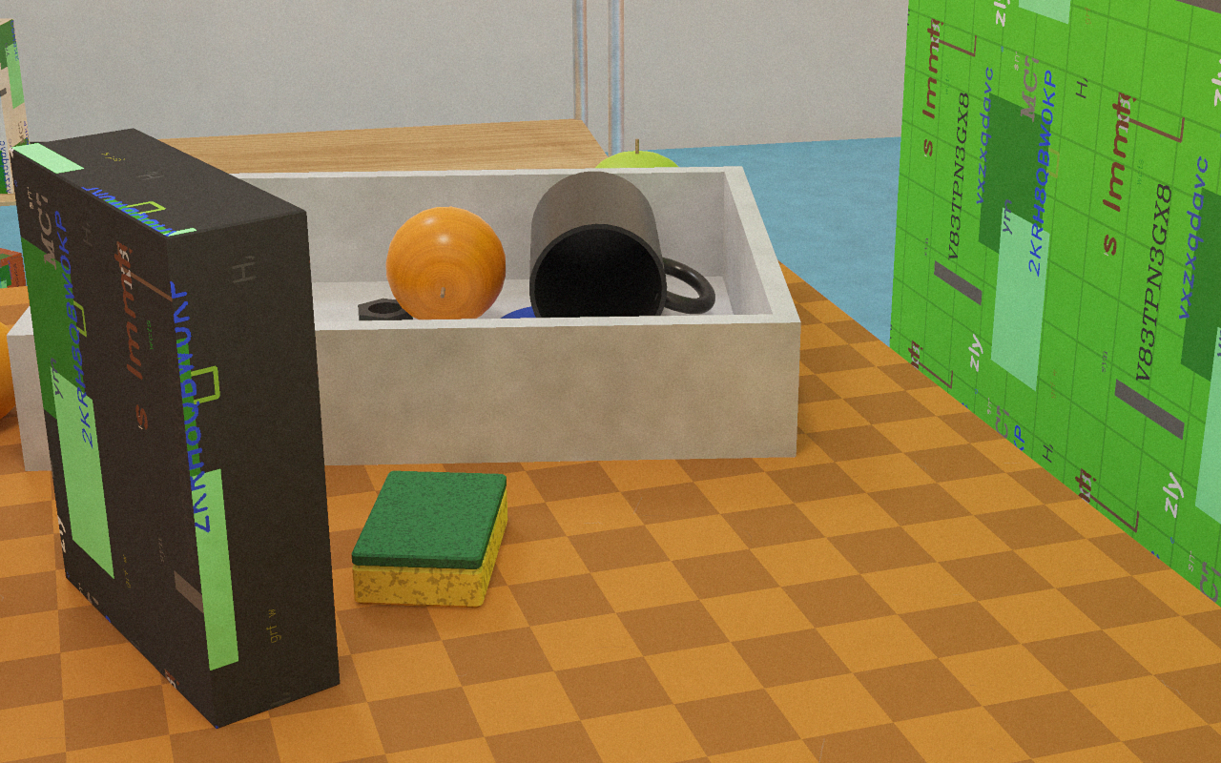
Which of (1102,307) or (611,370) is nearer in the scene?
(611,370)

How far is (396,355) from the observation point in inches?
36.24

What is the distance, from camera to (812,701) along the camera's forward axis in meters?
0.729

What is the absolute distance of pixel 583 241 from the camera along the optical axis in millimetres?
1158

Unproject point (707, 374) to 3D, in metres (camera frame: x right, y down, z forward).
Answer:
(0.050, -0.004, 0.930)

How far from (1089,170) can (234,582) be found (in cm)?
65.6

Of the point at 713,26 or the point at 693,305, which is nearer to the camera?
the point at 693,305

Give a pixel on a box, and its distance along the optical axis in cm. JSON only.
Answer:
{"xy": [183, 413], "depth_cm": 66.1}

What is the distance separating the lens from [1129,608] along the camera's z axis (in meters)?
0.798

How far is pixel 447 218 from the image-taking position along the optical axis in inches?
42.00

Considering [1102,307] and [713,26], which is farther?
[713,26]

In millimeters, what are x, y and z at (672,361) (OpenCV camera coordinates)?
(31, -10, 927)

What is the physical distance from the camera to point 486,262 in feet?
3.497

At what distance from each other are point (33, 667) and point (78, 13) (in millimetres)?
3797

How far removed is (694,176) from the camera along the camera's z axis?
3.895ft

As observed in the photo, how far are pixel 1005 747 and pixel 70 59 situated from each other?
3.996m

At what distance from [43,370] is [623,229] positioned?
1.215 feet

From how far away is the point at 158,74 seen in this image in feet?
14.321

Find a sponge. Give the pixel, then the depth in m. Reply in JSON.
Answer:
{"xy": [431, 540], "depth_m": 0.806}
